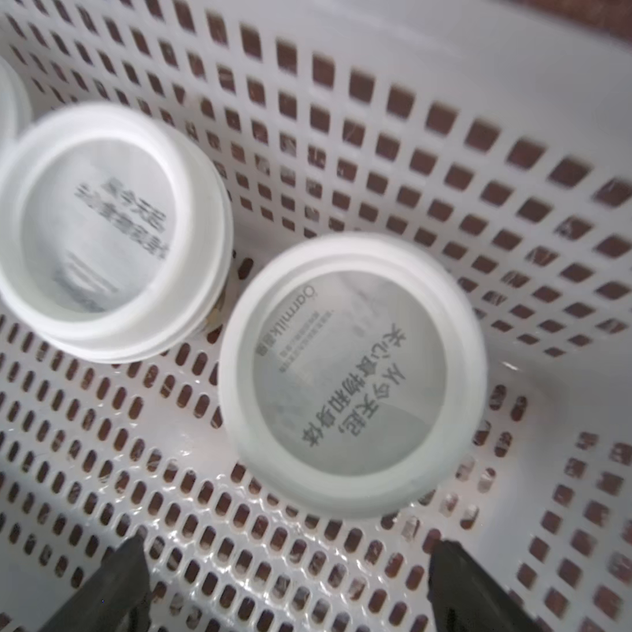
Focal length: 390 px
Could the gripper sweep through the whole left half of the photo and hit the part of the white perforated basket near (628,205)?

no

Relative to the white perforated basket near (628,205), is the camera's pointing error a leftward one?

yes

